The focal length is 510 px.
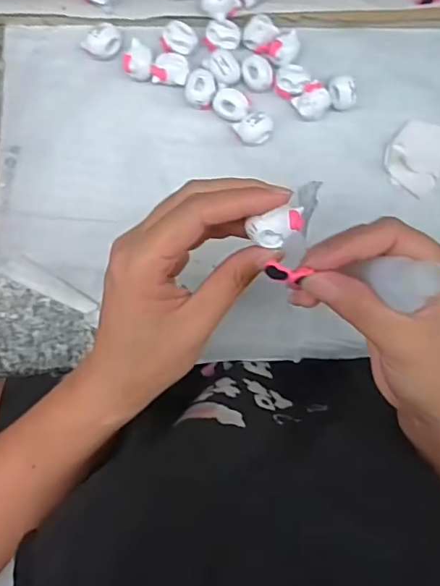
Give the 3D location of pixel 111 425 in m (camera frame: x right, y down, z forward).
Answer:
(-0.050, 0.060, 0.251)

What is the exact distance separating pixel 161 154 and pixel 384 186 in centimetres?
16.5

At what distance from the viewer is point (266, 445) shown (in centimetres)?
27.6

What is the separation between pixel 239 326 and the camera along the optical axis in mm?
378

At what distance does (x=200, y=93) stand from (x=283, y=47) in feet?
0.222

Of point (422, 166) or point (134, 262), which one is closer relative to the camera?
point (134, 262)

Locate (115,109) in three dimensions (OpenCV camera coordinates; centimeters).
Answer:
(-7.5, -13.2, 35.9)

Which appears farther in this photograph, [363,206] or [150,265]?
[363,206]

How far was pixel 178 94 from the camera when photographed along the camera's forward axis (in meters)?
0.355

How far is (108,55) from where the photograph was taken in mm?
349

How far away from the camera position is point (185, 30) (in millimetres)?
340

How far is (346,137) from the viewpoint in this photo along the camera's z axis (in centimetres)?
36.0

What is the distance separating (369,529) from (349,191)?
8.74 inches

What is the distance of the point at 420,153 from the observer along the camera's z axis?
1.164 ft

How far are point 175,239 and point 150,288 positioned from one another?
0.024 meters

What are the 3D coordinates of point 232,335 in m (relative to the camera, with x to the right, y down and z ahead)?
(0.010, 0.030, 0.379)

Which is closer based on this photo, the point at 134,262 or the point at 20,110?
the point at 134,262

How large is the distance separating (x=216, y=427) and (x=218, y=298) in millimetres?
83

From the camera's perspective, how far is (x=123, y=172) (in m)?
0.365

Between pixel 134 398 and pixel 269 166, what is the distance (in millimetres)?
195

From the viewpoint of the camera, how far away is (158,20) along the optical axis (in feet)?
1.128
